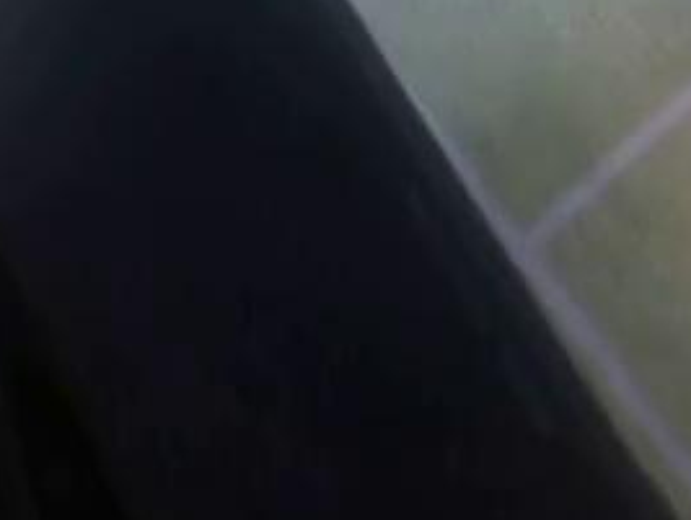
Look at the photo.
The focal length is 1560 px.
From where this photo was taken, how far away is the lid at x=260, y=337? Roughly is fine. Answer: about 17 cm
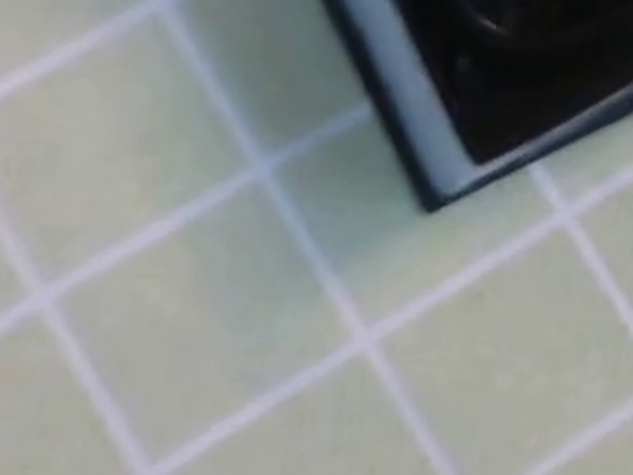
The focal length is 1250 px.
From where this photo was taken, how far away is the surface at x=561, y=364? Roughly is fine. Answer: about 25 cm
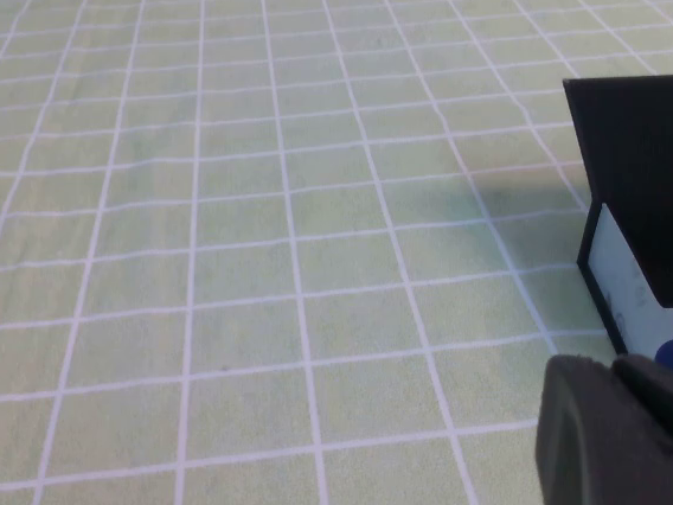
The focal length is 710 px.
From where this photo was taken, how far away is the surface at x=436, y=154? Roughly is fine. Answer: about 41 cm
